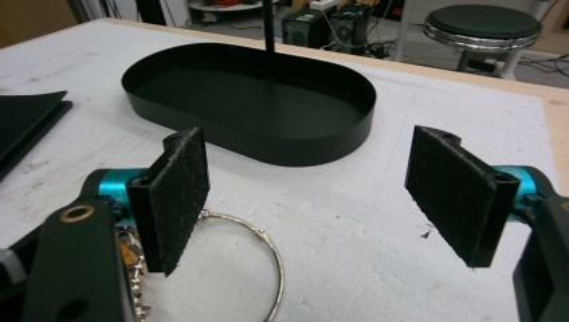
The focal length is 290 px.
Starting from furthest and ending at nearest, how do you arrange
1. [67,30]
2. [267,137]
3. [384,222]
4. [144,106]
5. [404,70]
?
1. [67,30]
2. [404,70]
3. [144,106]
4. [267,137]
5. [384,222]

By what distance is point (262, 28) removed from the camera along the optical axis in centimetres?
250.1

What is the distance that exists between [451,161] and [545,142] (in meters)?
0.253

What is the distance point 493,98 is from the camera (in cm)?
32.1

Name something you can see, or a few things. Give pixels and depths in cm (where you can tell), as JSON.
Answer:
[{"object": "tray", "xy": [255, 101], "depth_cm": 33.7}, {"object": "key ring", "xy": [265, 252]}]

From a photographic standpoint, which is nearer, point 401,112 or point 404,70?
point 401,112

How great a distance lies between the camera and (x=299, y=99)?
0.334 m

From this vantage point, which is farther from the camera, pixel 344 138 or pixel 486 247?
pixel 344 138

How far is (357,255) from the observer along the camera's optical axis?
0.186 meters

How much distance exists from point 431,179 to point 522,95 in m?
0.321

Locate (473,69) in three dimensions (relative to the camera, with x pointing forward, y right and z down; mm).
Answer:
(1743, 1136, -551)

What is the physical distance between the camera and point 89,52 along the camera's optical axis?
483mm

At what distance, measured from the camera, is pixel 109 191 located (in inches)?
3.17

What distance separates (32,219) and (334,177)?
0.770 ft

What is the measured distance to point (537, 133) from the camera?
27.2 centimetres

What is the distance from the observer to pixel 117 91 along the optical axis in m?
0.371

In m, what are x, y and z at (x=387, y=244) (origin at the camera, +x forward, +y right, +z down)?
(0.191, 0.068, 0.055)

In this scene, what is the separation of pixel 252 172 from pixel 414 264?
0.454 feet
